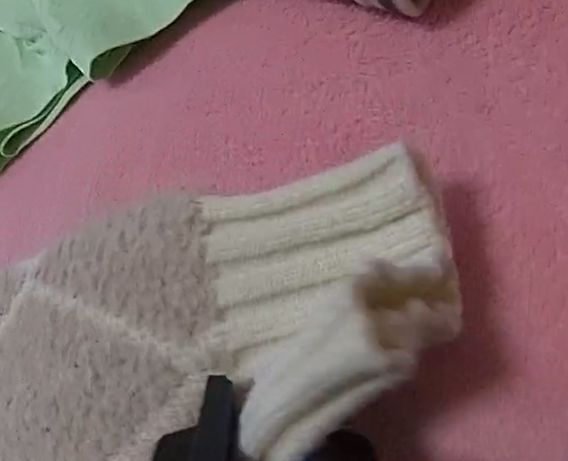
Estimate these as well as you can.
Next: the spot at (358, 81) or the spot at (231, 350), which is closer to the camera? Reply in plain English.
Of the spot at (231, 350) and the spot at (358, 81), the one nearer the lens is the spot at (231, 350).
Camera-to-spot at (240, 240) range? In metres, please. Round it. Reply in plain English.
Relative to the camera, the spot at (240, 240) sits at a depth of 0.13 m.
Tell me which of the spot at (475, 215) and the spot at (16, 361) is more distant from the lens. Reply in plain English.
Of the spot at (475, 215) and the spot at (16, 361), the camera is farther from the spot at (16, 361).
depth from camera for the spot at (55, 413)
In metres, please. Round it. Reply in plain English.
Looking through the camera, the spot at (55, 413) is about 0.13 m away.
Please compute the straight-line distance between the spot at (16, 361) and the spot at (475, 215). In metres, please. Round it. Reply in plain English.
The spot at (475, 215) lies at a distance from the spot at (16, 361) of about 0.14 m.
